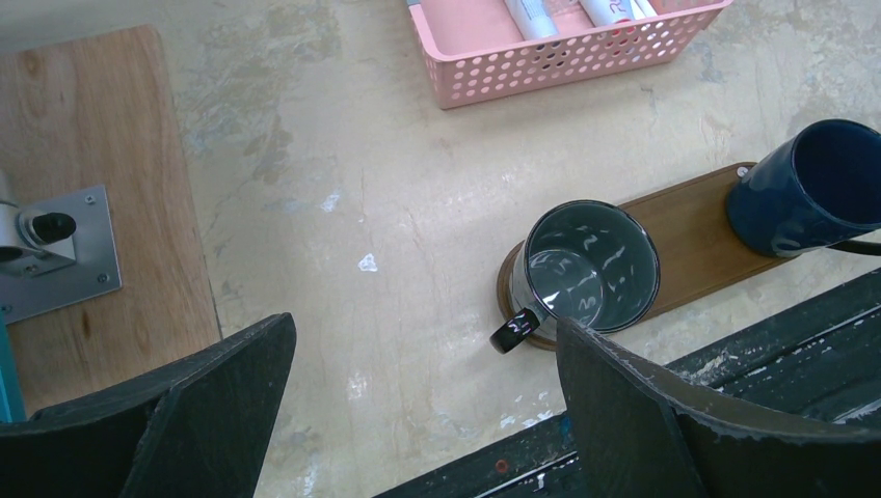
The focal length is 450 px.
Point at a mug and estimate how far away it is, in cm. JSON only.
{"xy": [802, 204], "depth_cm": 32.2}
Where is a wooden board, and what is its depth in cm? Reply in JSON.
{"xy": [86, 111], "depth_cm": 41.7}
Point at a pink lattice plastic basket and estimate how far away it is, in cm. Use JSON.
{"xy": [484, 64], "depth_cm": 39.1}
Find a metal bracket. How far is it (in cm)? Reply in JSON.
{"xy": [78, 282], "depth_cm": 36.7}
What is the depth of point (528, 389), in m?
0.376
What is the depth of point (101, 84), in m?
0.427
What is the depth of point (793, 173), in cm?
32.1
